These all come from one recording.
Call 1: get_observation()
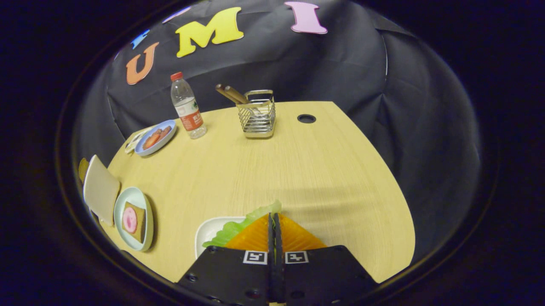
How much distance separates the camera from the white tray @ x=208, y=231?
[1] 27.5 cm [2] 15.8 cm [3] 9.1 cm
2

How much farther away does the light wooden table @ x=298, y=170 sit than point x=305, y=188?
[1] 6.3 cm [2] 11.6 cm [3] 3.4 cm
3

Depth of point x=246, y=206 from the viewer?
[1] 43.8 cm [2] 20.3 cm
2

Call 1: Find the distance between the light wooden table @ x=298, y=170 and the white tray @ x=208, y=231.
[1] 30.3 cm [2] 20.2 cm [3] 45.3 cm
2

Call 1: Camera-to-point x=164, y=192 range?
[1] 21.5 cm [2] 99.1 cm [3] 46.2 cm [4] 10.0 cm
1

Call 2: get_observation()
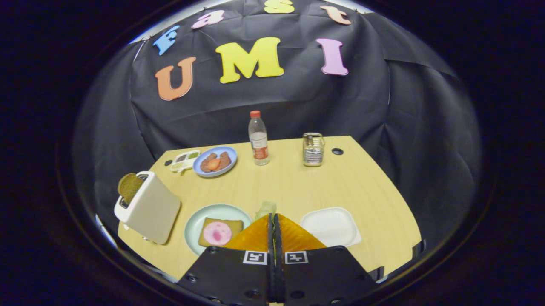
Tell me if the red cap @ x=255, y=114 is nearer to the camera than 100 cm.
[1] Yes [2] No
1

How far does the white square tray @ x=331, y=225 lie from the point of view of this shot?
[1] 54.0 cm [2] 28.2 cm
2

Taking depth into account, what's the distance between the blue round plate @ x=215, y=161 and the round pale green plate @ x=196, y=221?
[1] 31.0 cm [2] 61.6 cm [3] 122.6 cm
1

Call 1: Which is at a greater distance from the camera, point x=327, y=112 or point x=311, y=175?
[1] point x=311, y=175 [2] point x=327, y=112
2

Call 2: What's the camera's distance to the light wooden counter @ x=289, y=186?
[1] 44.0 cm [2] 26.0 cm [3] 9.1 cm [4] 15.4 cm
1

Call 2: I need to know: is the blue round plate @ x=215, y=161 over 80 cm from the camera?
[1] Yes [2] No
2

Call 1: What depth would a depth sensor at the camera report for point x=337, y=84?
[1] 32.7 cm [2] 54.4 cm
2

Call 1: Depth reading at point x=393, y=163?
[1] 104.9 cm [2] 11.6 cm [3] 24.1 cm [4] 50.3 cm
4

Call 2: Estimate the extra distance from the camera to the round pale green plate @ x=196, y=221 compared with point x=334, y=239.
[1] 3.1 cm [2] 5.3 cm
2

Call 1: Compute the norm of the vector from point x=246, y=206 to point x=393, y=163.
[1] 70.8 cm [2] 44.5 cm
1

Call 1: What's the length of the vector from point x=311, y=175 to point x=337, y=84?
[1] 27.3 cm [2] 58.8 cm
2

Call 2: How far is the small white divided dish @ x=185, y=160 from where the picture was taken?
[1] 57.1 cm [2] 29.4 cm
1

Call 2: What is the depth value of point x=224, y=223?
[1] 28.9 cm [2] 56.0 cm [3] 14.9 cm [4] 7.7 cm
1

